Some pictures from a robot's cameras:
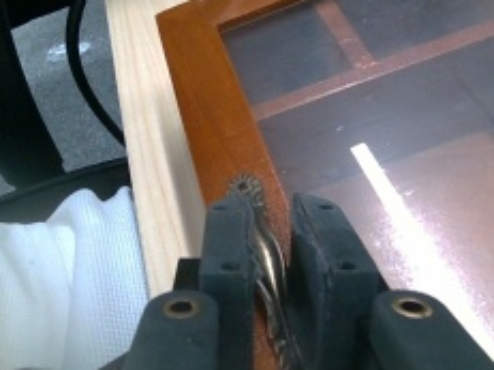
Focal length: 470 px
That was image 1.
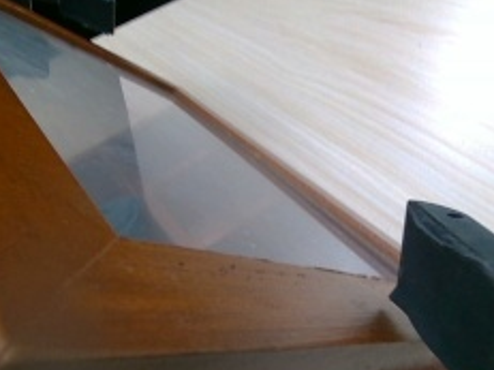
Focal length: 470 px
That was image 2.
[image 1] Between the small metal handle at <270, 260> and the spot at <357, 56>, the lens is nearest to the small metal handle at <270, 260>.
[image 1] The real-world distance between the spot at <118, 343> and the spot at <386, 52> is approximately 18.1 cm.
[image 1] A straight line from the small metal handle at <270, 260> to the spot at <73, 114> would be 148.4 cm long.
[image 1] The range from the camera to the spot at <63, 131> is 142.1 cm.
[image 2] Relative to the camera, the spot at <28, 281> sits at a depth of 5.9 cm.
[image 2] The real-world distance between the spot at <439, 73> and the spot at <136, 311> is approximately 40.0 cm.
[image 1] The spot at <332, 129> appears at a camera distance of 17.6 cm.
